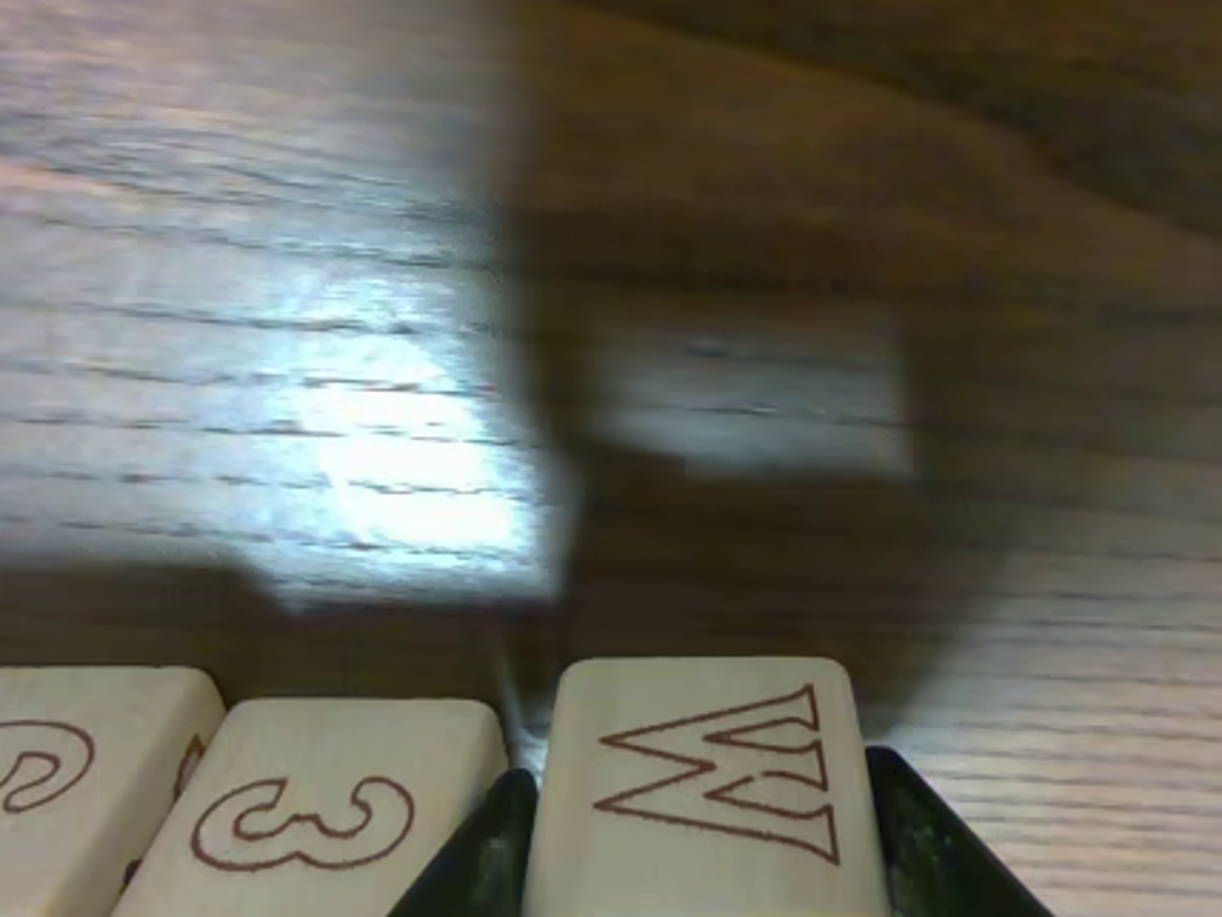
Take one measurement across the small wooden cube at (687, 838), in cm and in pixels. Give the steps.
Real size: about 2.9 cm
Endpoints: (535, 838), (875, 838)
Apparent size = 875 - 535 = 340 px
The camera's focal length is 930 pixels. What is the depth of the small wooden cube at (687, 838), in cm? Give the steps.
Depth = focal length * real size / apparent size = 930 * 2.9 / 340 = 7.9 cm
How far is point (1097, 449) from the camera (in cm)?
8.2
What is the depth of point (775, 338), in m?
0.077
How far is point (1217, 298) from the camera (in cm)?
7.5
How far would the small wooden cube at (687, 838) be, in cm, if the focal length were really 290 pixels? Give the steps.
Depth = focal length * real size / apparent size = 290 * 2.9 / 340 = 2.5 cm
